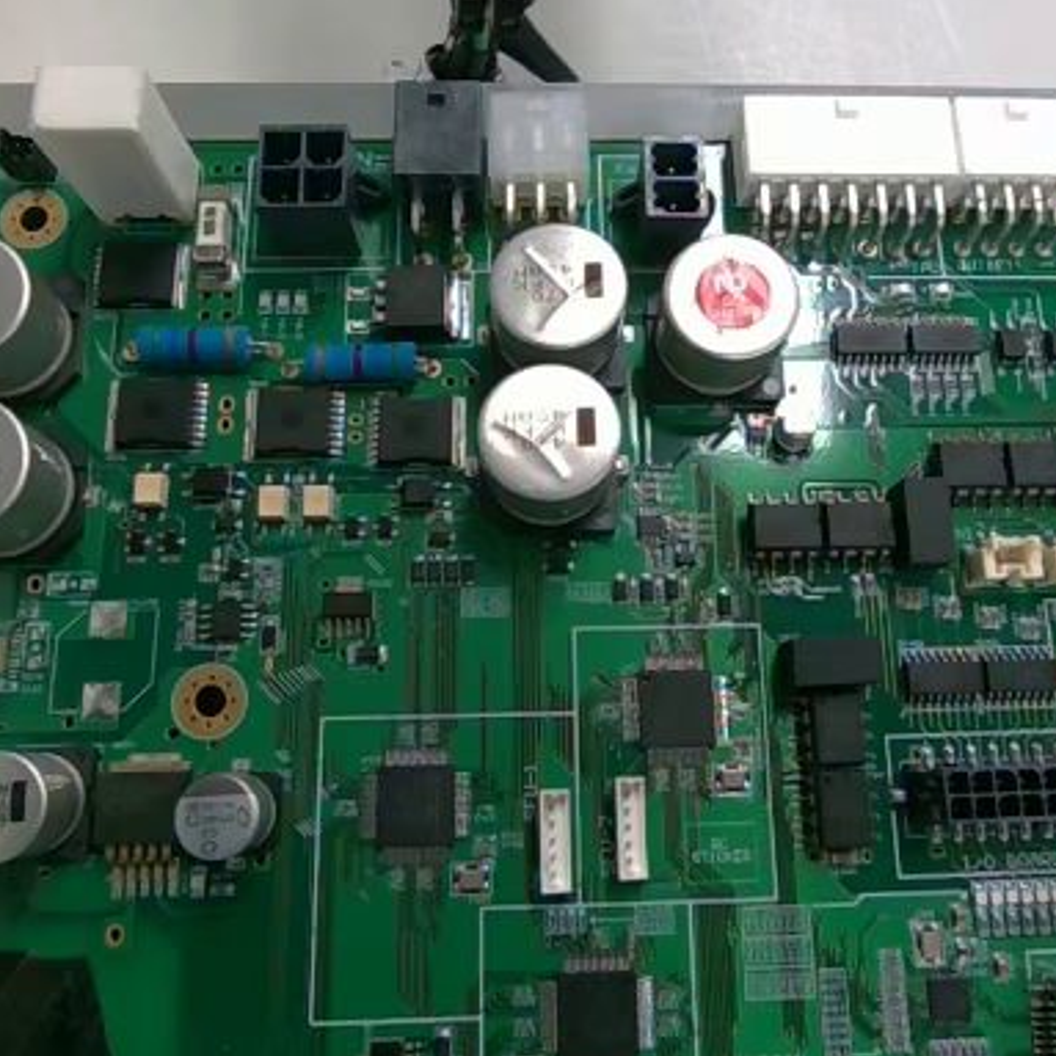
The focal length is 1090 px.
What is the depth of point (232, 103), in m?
0.161
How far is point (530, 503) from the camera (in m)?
0.133
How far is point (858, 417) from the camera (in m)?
0.152
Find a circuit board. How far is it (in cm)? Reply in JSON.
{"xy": [392, 743], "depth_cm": 13.8}
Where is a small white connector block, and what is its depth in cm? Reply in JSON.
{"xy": [114, 141], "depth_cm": 13.3}
